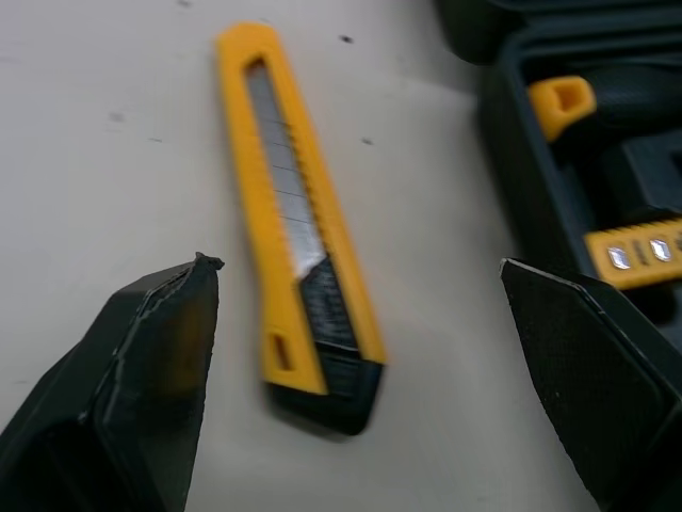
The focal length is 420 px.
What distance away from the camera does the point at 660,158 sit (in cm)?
13.6

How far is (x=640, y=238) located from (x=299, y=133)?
0.11 metres

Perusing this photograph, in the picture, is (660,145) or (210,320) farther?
(660,145)

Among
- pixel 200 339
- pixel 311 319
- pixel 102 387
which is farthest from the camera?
pixel 311 319

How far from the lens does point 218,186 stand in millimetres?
139

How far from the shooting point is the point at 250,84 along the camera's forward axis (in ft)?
0.49

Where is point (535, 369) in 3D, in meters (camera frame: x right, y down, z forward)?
(0.040, 0.024, 0.087)

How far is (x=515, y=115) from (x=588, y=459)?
108 mm

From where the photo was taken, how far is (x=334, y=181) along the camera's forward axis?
14.4cm

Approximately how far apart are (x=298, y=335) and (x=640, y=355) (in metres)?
0.08

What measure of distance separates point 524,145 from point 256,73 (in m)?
0.10

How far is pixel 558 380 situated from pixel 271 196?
0.311 ft

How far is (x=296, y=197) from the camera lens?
0.13 metres

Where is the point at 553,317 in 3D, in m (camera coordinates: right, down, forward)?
(0.041, 0.012, 0.080)

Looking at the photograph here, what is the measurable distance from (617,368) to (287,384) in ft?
0.27

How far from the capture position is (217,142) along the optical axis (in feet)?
0.47

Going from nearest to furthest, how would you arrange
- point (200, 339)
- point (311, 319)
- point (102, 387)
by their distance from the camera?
1. point (102, 387)
2. point (200, 339)
3. point (311, 319)

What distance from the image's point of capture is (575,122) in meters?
0.14

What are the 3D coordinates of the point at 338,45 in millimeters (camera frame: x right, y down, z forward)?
(-2, -84, 166)

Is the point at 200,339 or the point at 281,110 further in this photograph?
the point at 281,110

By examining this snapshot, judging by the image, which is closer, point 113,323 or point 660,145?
point 113,323

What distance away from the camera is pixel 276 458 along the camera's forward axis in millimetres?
115

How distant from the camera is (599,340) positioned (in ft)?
0.22
